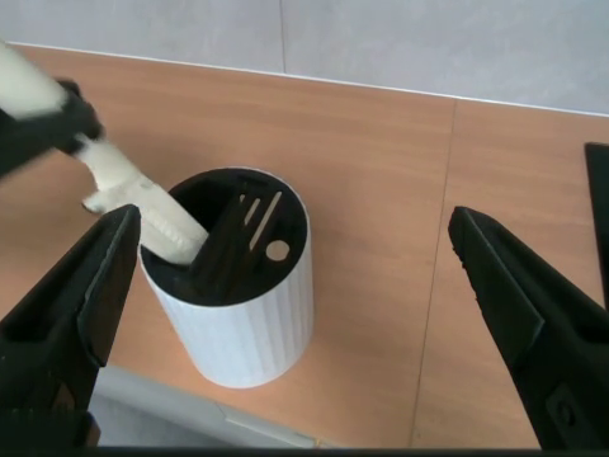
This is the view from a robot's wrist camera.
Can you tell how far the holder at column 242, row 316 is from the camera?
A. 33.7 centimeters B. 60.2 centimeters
A. 33.7 centimeters
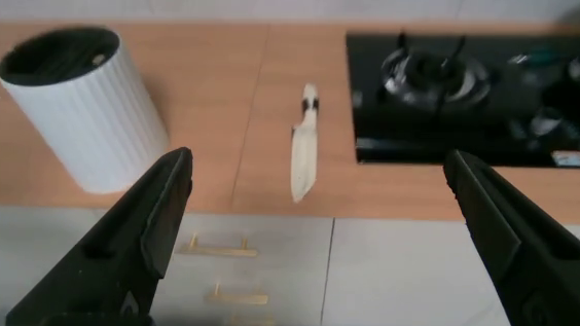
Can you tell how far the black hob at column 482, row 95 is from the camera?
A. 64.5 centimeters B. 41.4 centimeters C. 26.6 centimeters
A. 64.5 centimeters
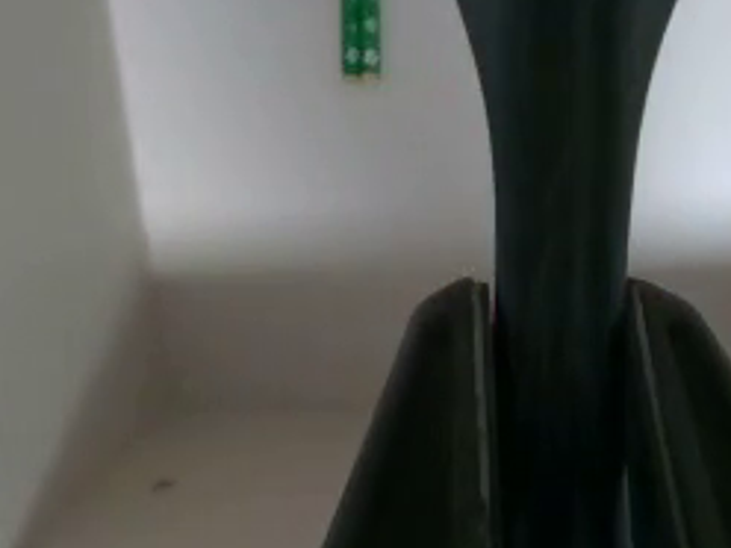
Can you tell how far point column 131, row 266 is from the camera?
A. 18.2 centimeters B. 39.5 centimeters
B. 39.5 centimeters
